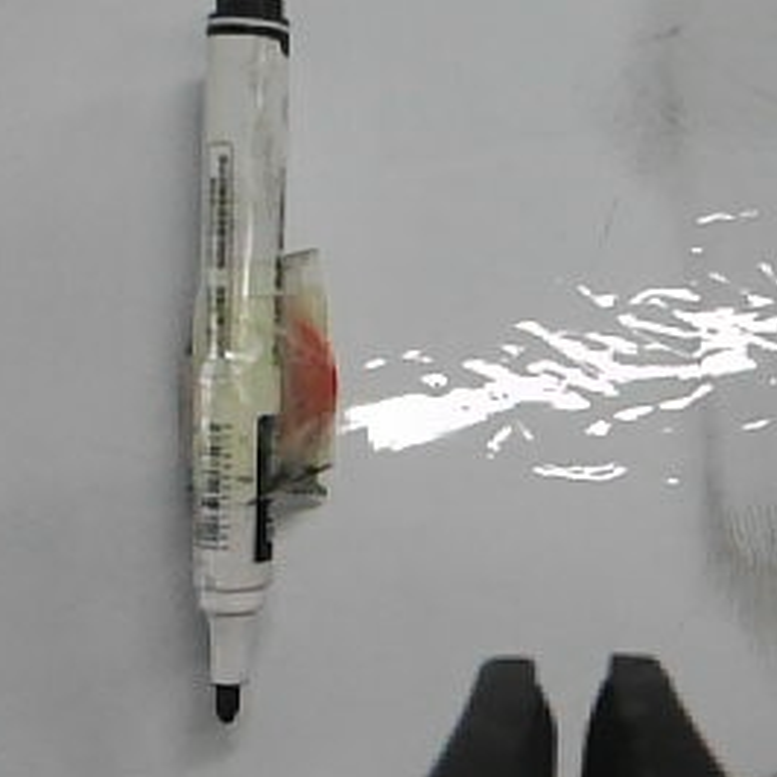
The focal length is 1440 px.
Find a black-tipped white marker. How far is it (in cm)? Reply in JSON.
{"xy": [240, 384], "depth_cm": 26.9}
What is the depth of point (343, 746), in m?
0.297
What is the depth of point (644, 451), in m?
0.309
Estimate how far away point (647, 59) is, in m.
0.308
